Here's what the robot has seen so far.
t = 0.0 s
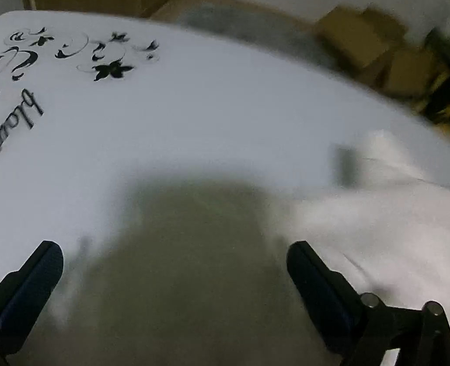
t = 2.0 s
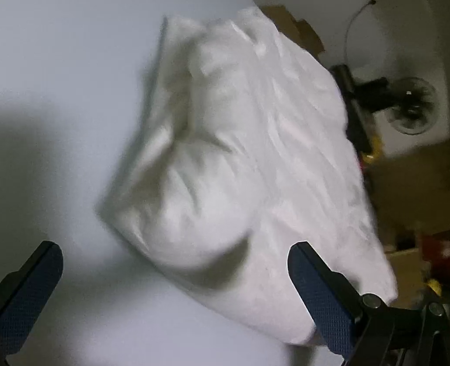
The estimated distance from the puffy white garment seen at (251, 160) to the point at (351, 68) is 2.057m.
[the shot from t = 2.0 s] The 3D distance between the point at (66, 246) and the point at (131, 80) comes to 0.121m.
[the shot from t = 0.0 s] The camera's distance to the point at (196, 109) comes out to 0.215m.
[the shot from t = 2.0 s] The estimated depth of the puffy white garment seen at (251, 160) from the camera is 0.185m.
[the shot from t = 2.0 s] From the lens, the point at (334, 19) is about 1.455m away.
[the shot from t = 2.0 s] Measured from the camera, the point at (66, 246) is 0.115m away.
